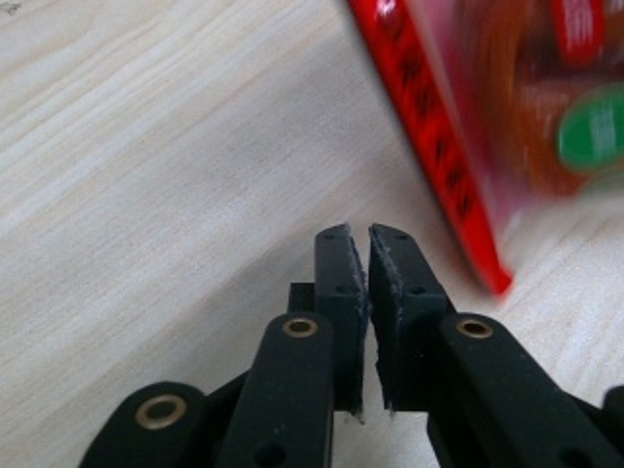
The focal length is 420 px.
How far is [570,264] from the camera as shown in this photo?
133 mm

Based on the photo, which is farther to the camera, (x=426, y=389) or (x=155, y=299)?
(x=155, y=299)

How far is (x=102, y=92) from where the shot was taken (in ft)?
0.464

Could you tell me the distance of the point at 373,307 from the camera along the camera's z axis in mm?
91

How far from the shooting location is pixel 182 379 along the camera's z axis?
0.119 meters

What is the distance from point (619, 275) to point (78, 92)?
0.611 feet

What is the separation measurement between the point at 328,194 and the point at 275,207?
0.017 m

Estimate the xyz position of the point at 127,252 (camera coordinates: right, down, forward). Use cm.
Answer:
(-5.5, 0.6, 12.8)

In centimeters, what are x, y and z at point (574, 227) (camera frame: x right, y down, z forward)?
(8.7, -0.2, 13.7)

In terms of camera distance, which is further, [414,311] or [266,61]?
[266,61]

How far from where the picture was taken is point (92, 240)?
128mm

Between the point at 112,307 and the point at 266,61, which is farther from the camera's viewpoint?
the point at 266,61

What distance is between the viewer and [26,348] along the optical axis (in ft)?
0.393

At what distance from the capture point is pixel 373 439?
11.7 centimetres

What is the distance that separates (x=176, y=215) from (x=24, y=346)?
0.055 m

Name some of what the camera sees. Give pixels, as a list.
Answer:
- red packet [554, 117]

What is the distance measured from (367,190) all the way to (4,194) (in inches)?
4.41

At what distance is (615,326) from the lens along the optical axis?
0.128 meters
